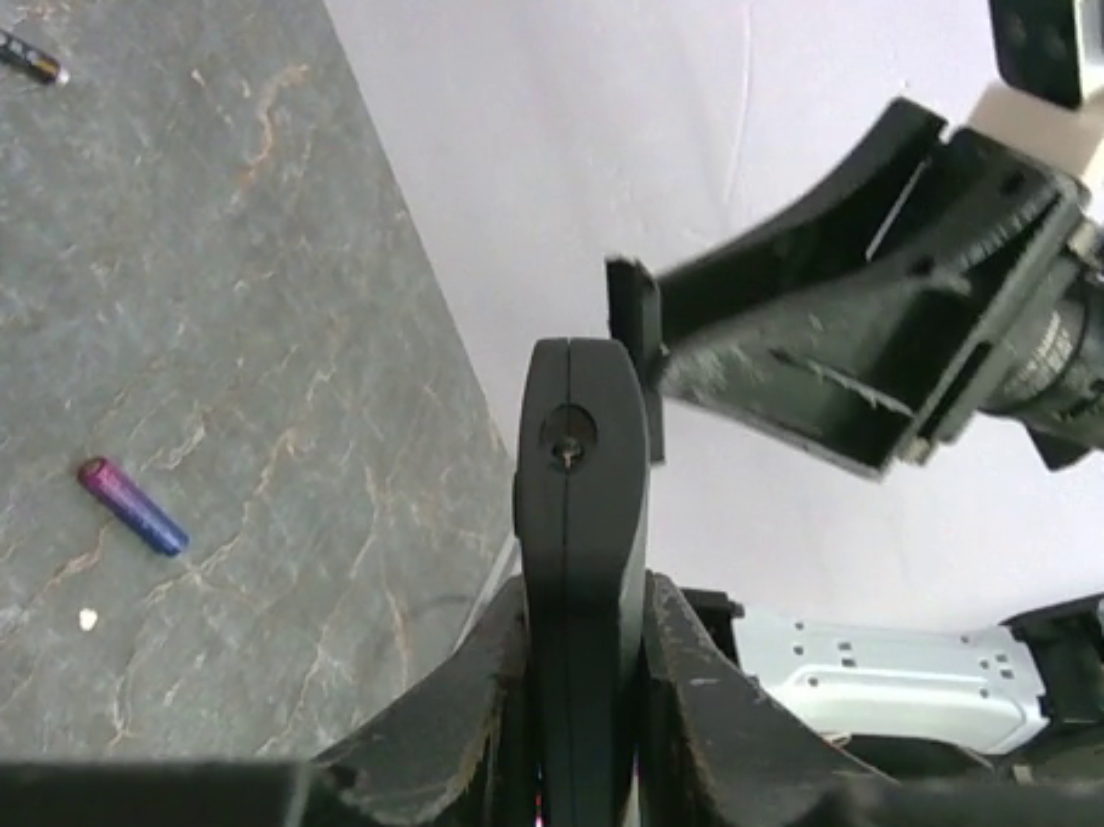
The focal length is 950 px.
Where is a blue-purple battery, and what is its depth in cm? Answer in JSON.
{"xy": [100, 476], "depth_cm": 30.3}
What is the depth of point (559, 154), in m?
0.707
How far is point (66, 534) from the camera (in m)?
0.292
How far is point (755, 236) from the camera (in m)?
0.303
